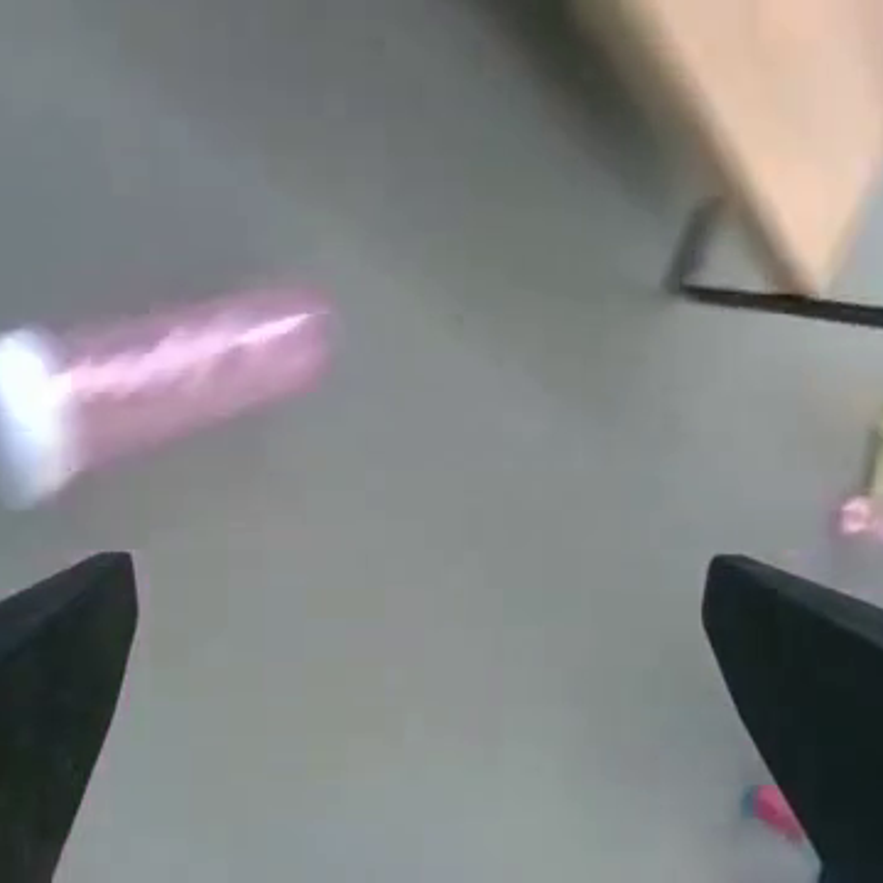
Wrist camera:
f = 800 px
claw tip to the white cap at pixel (15, 391) distance (cm) = 8.6
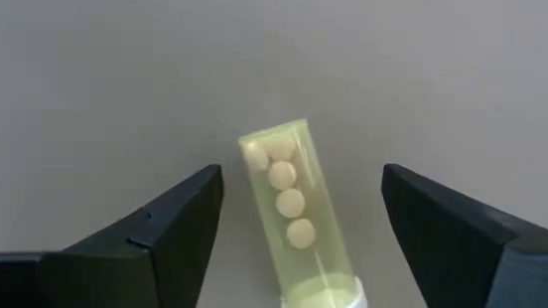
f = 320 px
claw tip to the yellow-green medicine bottle at pixel (290, 218) distance (cm) = 1.4
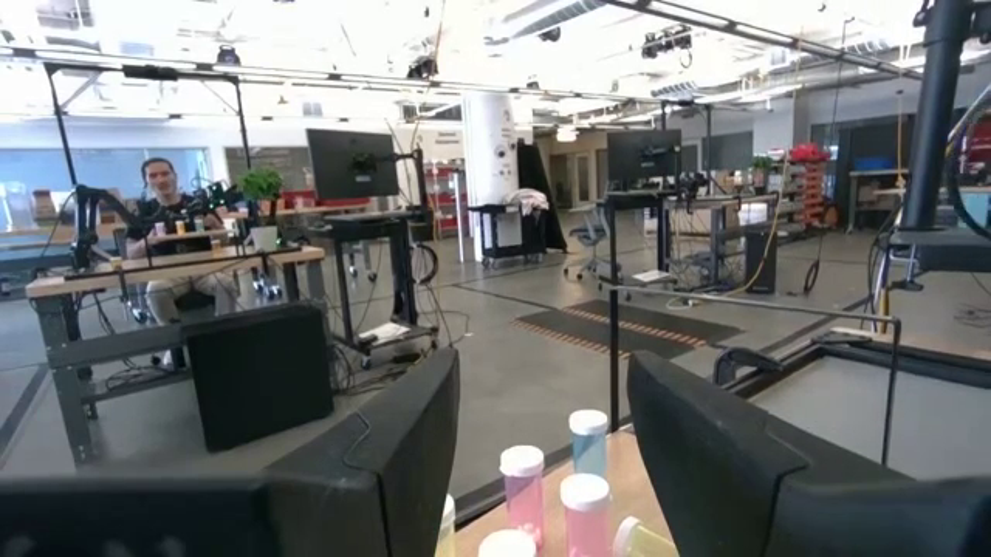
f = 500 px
claw tip to the white cap at pixel (521, 461) distance (cm) = 21.8
